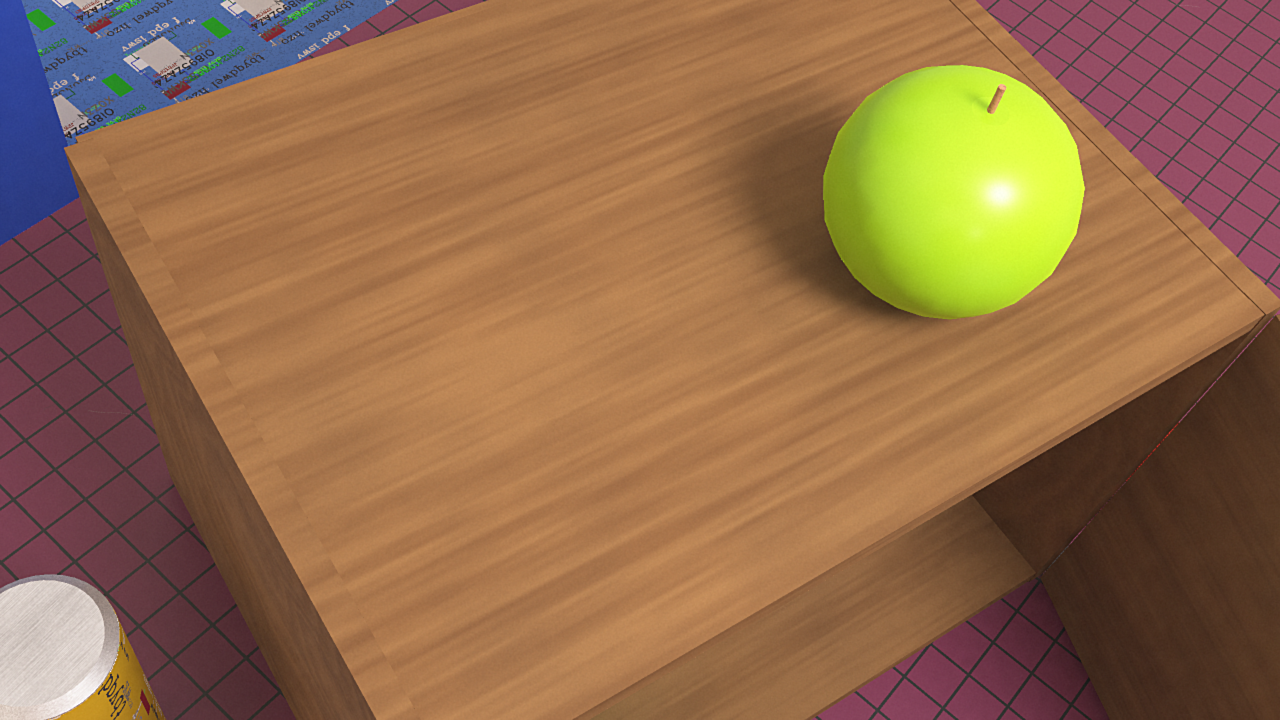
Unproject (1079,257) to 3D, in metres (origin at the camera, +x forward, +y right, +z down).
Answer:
(0.487, 0.158, -0.037)

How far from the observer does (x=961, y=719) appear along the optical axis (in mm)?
628

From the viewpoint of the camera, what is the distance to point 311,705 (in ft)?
1.650

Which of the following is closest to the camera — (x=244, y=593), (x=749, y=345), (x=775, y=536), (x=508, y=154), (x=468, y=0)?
(x=775, y=536)

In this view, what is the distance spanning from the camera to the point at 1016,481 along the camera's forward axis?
2.127 feet

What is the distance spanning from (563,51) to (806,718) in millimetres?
311

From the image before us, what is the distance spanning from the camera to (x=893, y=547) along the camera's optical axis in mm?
662

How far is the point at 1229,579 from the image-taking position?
53.6 cm

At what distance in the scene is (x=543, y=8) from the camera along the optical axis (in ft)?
1.712

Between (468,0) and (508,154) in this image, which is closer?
(508,154)

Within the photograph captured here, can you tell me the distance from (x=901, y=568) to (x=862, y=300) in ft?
0.766

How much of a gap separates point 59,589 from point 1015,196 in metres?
0.344

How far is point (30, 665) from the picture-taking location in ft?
1.487

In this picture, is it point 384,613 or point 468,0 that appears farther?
point 468,0

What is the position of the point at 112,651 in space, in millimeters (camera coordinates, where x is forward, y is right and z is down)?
(462, -180, 99)

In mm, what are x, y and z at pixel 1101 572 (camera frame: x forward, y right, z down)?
(620, 211, 97)

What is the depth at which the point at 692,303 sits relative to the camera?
0.453 m

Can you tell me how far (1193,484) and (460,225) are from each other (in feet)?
1.022

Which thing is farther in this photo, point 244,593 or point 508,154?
point 244,593

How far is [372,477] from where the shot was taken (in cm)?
40.2

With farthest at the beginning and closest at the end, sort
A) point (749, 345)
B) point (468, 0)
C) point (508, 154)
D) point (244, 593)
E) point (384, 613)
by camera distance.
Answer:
point (468, 0) > point (244, 593) > point (508, 154) > point (749, 345) > point (384, 613)

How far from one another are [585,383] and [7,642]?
216 mm

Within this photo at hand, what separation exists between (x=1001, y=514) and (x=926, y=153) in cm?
31.1
